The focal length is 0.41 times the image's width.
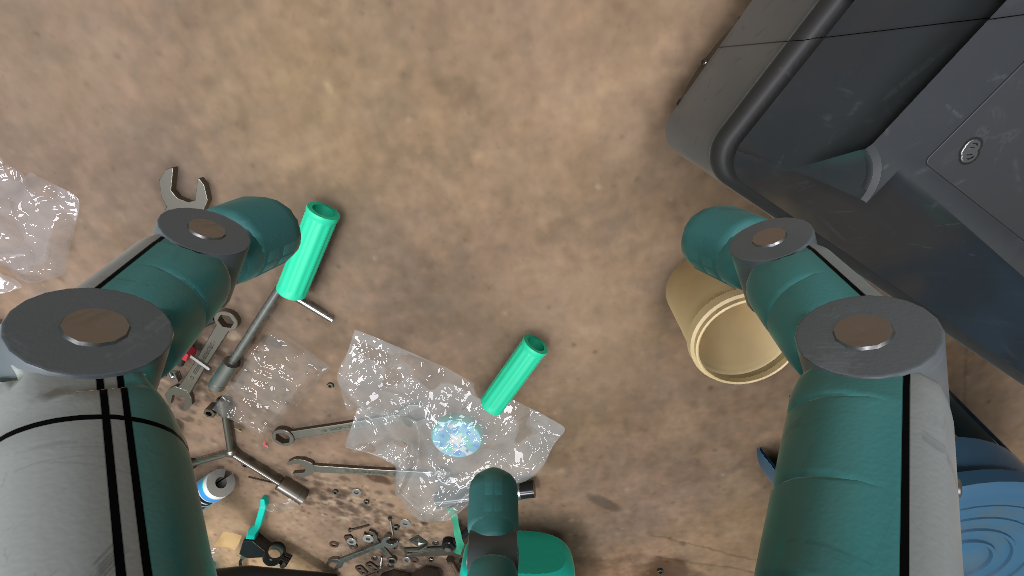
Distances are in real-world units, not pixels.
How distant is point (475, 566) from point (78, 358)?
4.75 inches

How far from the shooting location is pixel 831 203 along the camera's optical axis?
0.247 meters

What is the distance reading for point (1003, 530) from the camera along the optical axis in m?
0.434

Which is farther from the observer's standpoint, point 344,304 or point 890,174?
point 344,304

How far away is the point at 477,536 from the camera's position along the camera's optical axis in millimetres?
147

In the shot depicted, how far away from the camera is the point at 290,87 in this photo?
42.8 centimetres

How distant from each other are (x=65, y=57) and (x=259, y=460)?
1.763 feet

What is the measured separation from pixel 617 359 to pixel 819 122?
377mm

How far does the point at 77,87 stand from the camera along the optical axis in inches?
17.06

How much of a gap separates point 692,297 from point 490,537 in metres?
0.353

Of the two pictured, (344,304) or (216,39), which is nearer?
(216,39)

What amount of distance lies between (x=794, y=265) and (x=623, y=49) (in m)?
0.390

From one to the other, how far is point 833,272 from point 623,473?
645 millimetres

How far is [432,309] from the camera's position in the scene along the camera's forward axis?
1.756ft

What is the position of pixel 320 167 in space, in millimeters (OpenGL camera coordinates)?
(-200, 126, -462)

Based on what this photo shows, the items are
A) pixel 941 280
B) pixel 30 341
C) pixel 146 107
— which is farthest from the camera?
pixel 146 107

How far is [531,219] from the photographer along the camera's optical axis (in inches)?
18.93

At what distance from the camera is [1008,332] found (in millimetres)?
283

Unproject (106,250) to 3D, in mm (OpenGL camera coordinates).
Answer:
(-470, 43, -512)

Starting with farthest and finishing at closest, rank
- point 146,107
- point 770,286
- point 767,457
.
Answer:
point 767,457 → point 146,107 → point 770,286

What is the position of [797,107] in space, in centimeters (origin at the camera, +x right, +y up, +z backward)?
(15.4, 9.7, -23.8)

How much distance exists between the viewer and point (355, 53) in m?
0.413

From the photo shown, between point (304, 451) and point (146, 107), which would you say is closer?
point (146, 107)
